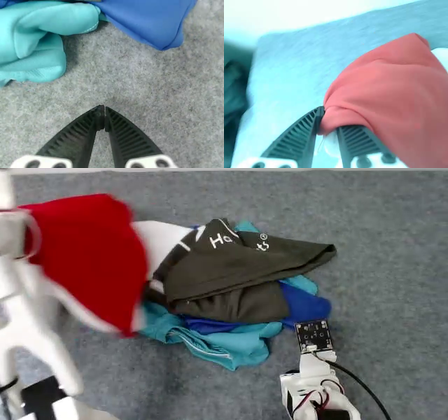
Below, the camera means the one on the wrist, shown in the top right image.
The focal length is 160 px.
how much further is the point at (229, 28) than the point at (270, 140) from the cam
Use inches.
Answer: The gap is 3.7 inches.
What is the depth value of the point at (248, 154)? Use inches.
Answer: Looks like 15.6 inches.
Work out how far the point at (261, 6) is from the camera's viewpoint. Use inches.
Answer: That's 15.6 inches.
